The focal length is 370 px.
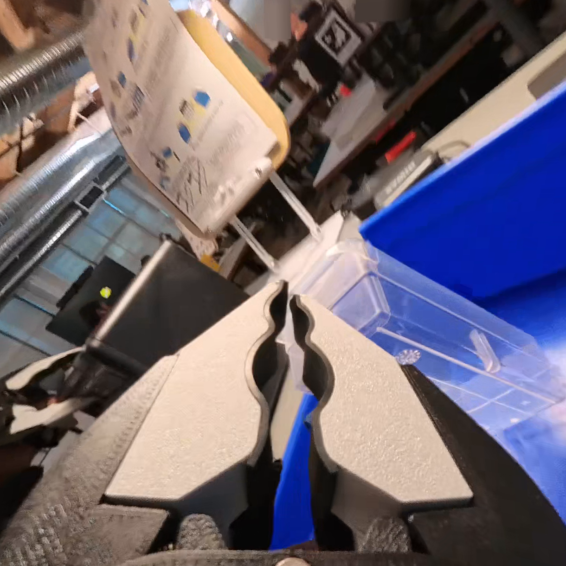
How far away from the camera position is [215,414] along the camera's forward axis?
0.078 meters

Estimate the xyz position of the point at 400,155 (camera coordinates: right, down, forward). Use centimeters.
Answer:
(16.5, -17.0, 53.5)

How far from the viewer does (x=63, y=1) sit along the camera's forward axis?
4559mm

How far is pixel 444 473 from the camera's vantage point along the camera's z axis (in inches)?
2.54

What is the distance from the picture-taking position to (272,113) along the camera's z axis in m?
0.552

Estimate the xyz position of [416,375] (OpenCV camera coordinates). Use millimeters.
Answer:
(33, 24, 89)

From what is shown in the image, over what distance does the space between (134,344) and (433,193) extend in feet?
0.984

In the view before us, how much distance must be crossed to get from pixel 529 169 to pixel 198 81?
1.618ft

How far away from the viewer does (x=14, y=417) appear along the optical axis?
0.481 metres

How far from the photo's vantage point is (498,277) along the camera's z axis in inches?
10.26

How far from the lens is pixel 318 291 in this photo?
15.0 centimetres

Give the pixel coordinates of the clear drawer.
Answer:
[428, 328]

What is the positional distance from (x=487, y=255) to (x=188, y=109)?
516mm

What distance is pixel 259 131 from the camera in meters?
0.572
